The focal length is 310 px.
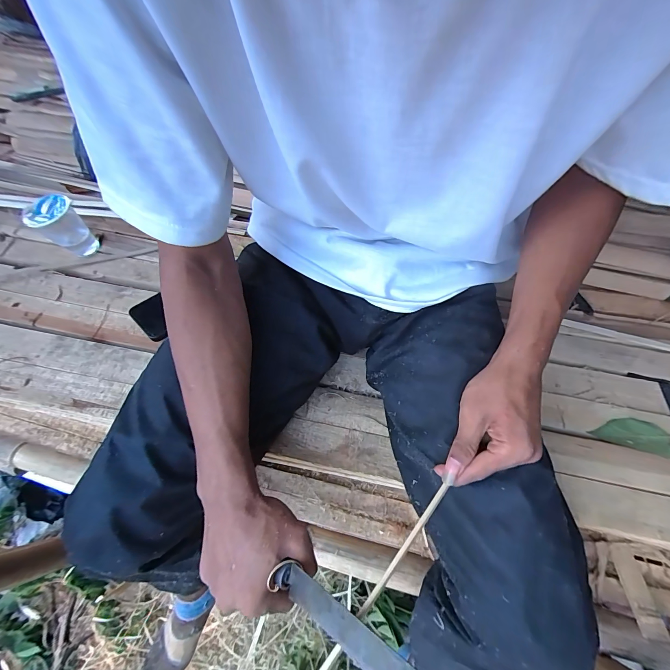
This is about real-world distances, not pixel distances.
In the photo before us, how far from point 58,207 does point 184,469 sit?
475 millimetres

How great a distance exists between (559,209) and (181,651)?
889mm

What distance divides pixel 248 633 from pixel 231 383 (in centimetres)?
87.3

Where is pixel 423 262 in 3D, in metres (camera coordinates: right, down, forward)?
(0.099, -0.081, 0.352)

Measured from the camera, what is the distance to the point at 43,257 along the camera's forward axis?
0.572 meters

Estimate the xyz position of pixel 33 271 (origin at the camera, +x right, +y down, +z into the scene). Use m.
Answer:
(-0.503, -0.106, 0.525)

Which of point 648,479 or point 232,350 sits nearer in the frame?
point 232,350

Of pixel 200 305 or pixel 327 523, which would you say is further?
pixel 327 523

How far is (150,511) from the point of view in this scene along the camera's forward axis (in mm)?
295

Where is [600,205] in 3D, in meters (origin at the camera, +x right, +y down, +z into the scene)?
(0.253, -0.123, 0.299)

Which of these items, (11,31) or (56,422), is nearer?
(56,422)

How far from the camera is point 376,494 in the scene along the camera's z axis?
17.69 inches

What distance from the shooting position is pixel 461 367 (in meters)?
0.342

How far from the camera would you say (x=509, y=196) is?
0.247m

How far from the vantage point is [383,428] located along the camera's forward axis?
408 mm

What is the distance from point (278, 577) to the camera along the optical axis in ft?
0.857

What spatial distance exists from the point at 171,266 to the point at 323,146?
0.170 metres

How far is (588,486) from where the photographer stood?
1.235 ft

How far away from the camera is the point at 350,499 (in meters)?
0.447

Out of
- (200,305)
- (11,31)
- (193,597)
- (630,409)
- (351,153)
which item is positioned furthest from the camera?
(11,31)

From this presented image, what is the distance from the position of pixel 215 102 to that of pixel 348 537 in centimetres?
49.6

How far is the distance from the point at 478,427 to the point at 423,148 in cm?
22.8

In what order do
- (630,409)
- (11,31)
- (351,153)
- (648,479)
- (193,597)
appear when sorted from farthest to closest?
(11,31) → (193,597) → (630,409) → (648,479) → (351,153)
